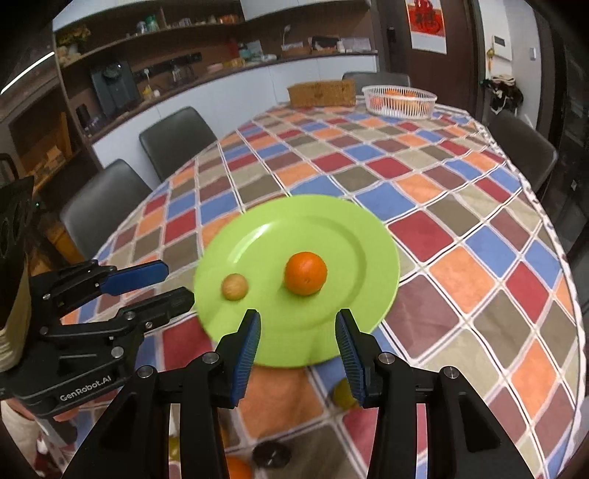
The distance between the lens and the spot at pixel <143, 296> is 260 millimeters.
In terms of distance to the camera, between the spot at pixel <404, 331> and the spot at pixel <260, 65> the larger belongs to the spot at pixel <260, 65>.
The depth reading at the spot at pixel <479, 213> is 252 millimeters.
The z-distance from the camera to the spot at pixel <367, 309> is 184 millimeters.
